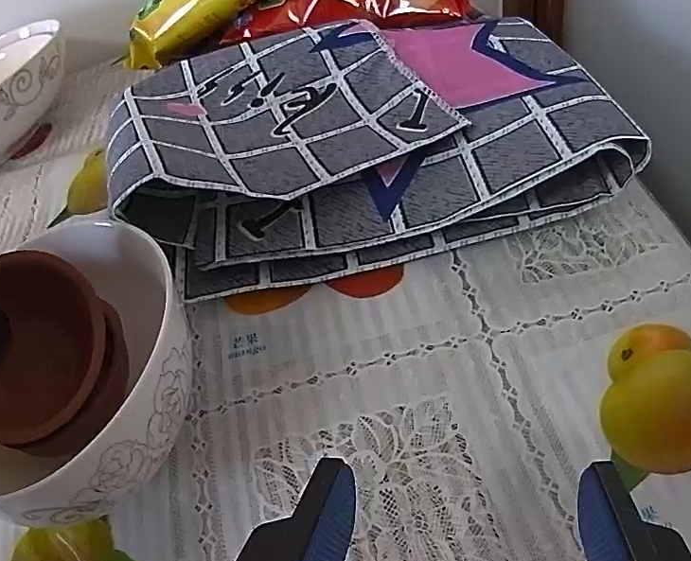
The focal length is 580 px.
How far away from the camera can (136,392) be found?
164 millimetres

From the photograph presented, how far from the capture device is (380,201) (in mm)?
264

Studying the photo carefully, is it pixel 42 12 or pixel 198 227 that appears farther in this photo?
pixel 42 12

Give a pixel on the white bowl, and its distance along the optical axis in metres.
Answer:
(133, 429), 0.165 metres

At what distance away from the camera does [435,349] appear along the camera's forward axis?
226 mm

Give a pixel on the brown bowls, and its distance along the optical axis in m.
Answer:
(48,344), 0.209 m

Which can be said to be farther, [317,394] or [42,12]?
[42,12]

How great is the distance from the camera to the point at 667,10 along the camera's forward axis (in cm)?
36.7

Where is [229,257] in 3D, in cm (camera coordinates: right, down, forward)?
(-5.0, -1.0, 24.7)

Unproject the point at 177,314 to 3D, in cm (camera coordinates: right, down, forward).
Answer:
(-5.6, 1.0, 19.0)

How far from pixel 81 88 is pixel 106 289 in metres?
0.345

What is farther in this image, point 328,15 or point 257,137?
point 328,15

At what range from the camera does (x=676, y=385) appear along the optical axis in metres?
0.192

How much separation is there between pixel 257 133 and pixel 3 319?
0.519ft

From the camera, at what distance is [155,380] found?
171mm

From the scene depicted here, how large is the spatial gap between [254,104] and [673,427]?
0.862ft

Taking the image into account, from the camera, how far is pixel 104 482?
0.162 metres

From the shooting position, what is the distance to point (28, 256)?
203 millimetres
